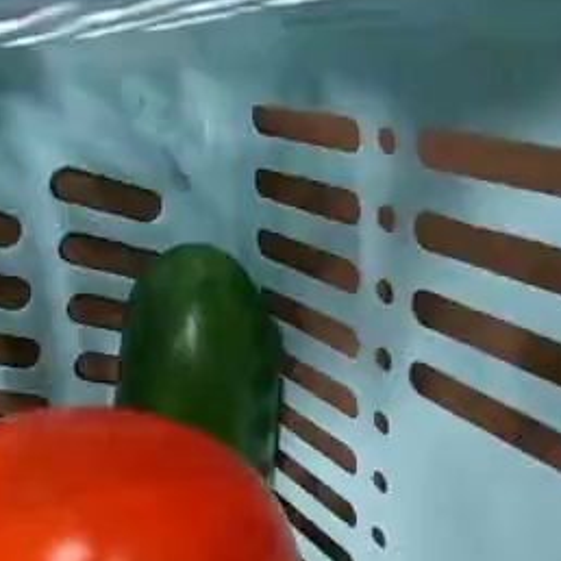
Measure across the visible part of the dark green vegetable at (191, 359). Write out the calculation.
Physical size ≈ 4.4 cm
Opposite edges: (119, 354), (280, 367)
Apparent size = √((280 − 119)² + (367 − 354)²) = 162 px
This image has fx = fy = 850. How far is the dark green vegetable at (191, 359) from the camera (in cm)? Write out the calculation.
Depth = focal length × physical size / apparent size = 850 × 4.4 / 162 = 23.1 cm
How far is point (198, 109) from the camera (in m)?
0.228
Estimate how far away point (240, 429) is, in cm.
22.8
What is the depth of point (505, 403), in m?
0.163
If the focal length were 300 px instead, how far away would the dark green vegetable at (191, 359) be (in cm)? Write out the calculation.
Depth = focal length × physical size / apparent size = 300 × 4.4 / 162 = 8.1 cm
